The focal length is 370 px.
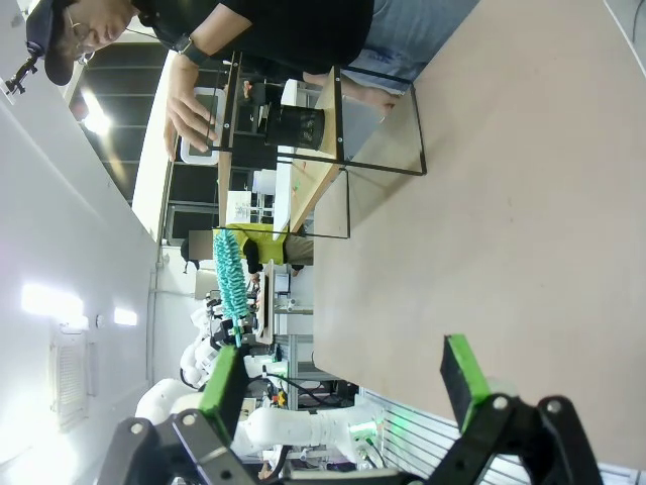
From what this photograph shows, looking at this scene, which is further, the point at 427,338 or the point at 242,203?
the point at 242,203

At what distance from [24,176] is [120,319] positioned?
2478mm

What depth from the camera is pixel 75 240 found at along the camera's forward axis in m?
2.712

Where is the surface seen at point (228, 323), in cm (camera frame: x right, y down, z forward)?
(-32.0, 24.9, 117.0)

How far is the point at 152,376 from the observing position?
480.9 centimetres

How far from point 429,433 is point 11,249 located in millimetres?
2509

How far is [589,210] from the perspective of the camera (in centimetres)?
27.8

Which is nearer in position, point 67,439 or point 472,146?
point 472,146

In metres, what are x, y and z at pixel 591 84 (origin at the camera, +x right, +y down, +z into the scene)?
(0.264, -0.163, 0.260)

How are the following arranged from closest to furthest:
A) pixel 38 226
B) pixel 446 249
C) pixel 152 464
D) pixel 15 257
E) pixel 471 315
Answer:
1. pixel 152 464
2. pixel 471 315
3. pixel 446 249
4. pixel 15 257
5. pixel 38 226

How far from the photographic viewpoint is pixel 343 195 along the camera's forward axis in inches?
40.88

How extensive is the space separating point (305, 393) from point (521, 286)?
2191 millimetres

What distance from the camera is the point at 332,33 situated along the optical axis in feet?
2.099

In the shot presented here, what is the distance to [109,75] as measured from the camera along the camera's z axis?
15.333ft

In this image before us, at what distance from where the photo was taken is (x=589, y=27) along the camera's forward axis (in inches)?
9.62

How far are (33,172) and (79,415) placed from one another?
2125 millimetres

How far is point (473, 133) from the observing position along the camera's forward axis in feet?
1.510

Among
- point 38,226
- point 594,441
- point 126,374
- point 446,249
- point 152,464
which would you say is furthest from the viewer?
point 126,374

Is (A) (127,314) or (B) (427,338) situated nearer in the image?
(B) (427,338)

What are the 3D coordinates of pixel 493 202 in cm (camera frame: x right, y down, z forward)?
(21.5, -6.0, 42.3)

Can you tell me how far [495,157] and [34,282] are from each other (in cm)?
283.3

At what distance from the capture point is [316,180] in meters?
0.654

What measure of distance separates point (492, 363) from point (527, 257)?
14.0 cm
